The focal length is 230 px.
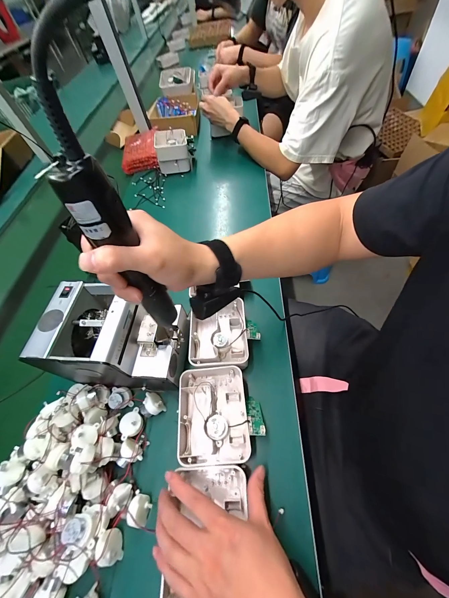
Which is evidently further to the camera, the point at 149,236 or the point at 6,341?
the point at 6,341

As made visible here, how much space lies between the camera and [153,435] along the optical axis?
36.6 centimetres

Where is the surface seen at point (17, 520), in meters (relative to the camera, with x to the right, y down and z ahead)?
(-0.266, 0.285, 0.301)

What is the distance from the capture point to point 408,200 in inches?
9.20

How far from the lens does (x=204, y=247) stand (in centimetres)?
26.3

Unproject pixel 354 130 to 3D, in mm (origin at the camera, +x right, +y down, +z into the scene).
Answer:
(395, -515, 712)

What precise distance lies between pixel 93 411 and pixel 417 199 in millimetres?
495

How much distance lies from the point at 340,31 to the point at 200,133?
513mm

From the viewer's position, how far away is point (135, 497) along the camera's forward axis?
30.7 centimetres

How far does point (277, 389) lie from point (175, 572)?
258 mm

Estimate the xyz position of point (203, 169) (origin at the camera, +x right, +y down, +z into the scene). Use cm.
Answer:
(-7.0, -44.1, 79.8)

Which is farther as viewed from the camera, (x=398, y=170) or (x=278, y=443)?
(x=398, y=170)

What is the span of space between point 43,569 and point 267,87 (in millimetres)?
1320

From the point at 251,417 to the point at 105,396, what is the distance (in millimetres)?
236

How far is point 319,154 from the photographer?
676 mm

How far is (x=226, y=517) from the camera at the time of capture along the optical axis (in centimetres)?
24.4

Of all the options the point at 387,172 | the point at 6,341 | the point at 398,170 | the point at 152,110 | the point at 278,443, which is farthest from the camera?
the point at 387,172

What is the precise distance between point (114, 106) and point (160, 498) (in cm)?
175.2

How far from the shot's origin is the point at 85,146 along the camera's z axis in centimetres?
144.6

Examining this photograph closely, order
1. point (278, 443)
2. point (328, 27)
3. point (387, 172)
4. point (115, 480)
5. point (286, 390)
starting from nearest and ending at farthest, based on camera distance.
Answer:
point (115, 480), point (278, 443), point (286, 390), point (328, 27), point (387, 172)

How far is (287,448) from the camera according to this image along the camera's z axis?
0.36 meters

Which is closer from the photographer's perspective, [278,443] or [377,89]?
[278,443]

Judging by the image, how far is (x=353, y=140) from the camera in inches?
29.36
